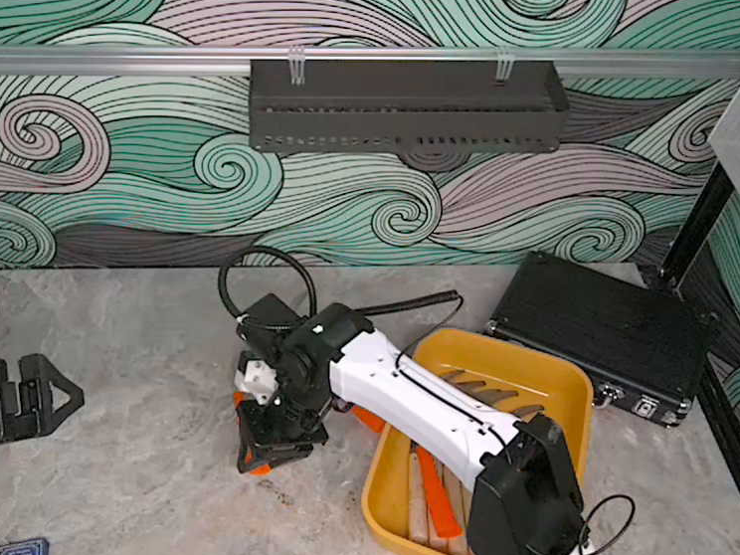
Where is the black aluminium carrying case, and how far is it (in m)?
(622, 321), 1.102 m
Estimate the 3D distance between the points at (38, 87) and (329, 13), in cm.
42.3
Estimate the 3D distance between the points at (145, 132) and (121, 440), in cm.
45.5
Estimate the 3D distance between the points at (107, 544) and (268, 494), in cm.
21.5
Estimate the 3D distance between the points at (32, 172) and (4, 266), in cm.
22.0
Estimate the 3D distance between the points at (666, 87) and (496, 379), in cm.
47.6
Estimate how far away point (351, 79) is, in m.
0.96
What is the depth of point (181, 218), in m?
1.21
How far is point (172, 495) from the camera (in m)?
0.97
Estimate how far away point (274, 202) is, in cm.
117.5
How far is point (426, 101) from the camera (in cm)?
98.2
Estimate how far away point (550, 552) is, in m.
0.62
